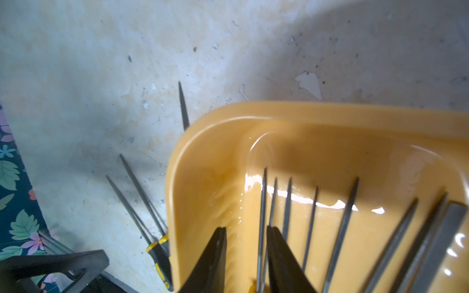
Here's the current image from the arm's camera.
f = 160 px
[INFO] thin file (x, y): (262,203)
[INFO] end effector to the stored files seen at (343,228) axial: 1.6 centimeters
